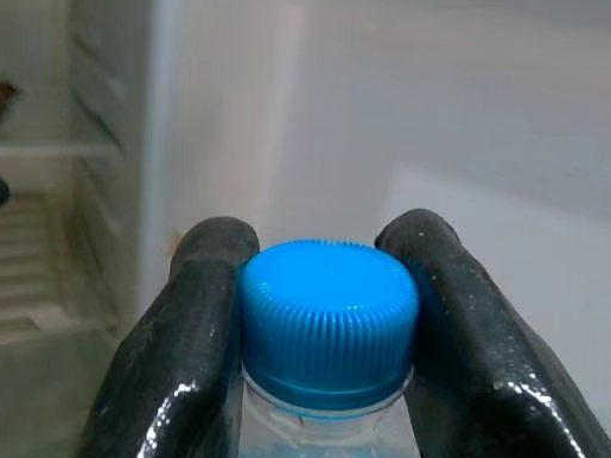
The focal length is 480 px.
Question: Where in the image can you see a blue cap?
Answer: [329, 325]

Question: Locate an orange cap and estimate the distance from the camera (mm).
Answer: not in view

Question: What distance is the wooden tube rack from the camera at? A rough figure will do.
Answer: no wooden tube rack in this image

